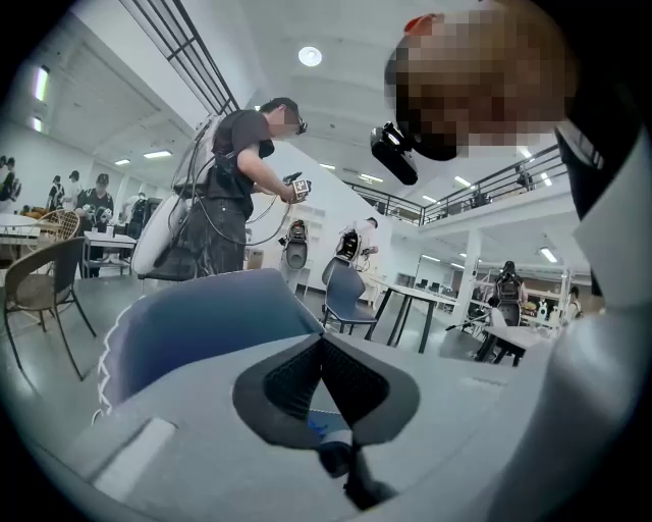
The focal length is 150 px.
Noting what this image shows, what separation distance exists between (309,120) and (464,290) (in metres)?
7.380

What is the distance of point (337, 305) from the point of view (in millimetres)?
1420

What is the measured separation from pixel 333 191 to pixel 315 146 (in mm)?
4503

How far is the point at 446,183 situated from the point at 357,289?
7342 mm

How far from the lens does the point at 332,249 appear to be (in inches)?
132.75

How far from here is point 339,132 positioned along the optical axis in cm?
502.6

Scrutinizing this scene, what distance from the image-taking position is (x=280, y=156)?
3404mm

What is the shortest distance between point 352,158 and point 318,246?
17.705 ft

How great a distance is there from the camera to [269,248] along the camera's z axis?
3243mm

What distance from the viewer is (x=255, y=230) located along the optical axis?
3.312 meters

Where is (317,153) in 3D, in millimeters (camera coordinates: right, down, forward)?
(-311, -5061, 6548)

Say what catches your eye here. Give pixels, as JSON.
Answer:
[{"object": "standing person", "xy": [239, 184]}]

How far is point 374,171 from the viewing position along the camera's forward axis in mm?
6637

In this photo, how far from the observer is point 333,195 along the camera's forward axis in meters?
3.408

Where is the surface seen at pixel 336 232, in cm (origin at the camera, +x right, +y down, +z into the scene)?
(28.6, -56.9, 338.0)
